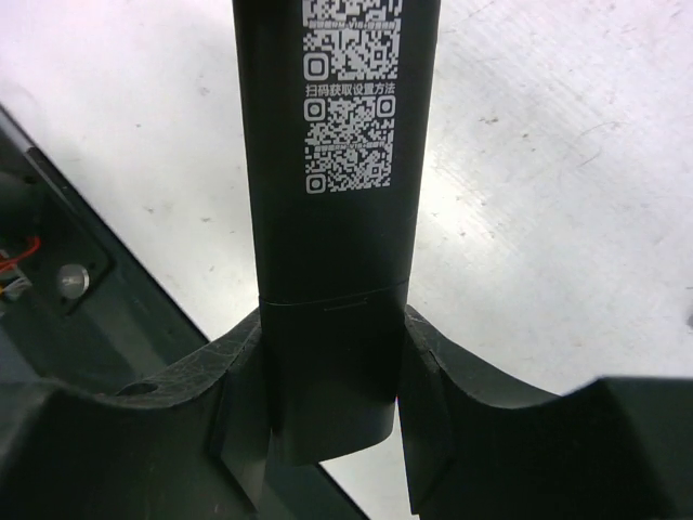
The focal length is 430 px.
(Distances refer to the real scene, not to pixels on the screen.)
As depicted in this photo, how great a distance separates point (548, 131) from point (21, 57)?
0.448 m

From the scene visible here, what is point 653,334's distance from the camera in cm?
27.4

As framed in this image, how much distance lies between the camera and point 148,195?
34.9 cm

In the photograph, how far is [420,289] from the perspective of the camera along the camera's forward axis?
0.304 metres

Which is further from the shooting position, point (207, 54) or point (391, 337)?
point (207, 54)

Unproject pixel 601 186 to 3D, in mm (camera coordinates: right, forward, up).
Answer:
(172, 282, 48)

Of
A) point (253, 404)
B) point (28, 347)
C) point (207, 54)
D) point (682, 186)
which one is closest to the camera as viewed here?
point (253, 404)

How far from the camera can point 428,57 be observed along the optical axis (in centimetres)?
8.8

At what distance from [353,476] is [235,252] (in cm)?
18.9

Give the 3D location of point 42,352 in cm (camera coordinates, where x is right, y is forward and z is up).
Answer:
(-26.0, 36.4, -8.1)

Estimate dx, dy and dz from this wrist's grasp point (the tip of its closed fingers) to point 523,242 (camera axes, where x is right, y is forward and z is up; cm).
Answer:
(12.6, 14.2, 3.0)

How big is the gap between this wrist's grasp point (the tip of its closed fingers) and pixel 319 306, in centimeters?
4.6

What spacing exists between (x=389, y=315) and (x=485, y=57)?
10.18 inches

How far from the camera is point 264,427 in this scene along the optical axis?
11.9 cm

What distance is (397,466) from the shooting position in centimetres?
30.5

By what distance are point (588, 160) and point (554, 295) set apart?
93 mm

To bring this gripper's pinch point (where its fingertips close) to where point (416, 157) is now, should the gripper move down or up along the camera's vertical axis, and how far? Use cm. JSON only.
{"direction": "up", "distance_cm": 4.2}

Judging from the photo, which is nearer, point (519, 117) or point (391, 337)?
point (391, 337)

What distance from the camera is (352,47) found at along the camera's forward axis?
8.3 cm

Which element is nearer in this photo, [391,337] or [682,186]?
[391,337]

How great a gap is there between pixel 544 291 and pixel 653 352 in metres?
0.077

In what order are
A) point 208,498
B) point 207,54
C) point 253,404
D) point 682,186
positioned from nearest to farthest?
point 208,498 → point 253,404 → point 682,186 → point 207,54

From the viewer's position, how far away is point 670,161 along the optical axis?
0.274 meters

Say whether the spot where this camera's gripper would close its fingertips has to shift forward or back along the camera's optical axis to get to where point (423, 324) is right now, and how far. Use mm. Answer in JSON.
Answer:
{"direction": "back", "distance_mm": 30}

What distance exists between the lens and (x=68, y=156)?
366mm

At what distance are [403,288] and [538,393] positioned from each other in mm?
47

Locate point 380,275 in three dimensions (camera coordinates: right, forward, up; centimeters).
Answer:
(0.9, 10.6, -0.4)
